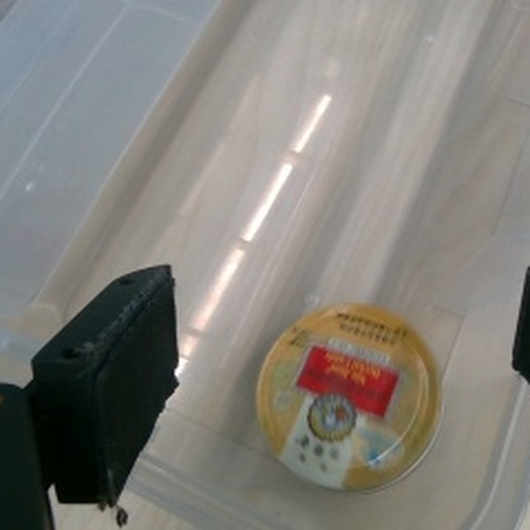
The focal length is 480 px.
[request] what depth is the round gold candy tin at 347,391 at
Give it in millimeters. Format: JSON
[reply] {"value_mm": 186}
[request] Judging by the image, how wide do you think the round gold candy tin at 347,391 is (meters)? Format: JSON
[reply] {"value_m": 0.072}
